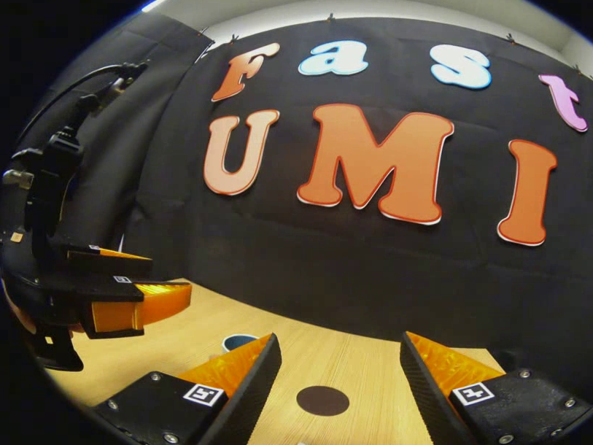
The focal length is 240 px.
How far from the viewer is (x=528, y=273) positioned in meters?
0.343

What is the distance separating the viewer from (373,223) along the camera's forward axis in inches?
20.32

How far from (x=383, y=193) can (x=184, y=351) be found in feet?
1.898

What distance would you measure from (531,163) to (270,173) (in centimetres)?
69.8

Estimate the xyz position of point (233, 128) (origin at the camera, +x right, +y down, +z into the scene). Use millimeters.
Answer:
(-220, -351, 705)

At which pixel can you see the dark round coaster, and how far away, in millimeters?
(322,400), 272 millimeters

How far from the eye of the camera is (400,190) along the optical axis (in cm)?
48.1

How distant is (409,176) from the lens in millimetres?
471

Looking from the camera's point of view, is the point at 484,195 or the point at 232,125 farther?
the point at 232,125

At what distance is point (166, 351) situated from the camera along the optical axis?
34.2 cm

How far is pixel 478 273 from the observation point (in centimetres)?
41.1

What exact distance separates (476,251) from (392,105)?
458mm

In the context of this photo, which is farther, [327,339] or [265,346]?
[327,339]

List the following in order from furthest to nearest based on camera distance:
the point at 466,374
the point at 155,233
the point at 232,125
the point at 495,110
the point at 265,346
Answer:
the point at 155,233, the point at 232,125, the point at 495,110, the point at 265,346, the point at 466,374

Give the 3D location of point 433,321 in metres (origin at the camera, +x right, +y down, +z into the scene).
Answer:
(0.332, 0.279, 0.460)

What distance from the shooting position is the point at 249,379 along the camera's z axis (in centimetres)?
8.4

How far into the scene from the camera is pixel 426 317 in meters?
0.469

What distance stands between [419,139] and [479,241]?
12.02 inches
